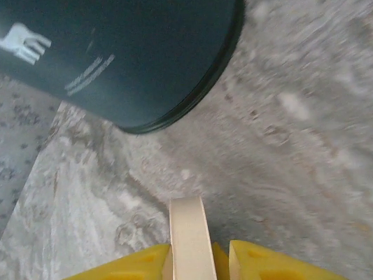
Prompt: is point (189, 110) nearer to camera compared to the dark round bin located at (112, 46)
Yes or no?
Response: no

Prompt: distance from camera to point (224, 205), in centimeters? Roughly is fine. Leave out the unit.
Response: 22

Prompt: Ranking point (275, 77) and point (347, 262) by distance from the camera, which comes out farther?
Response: point (275, 77)

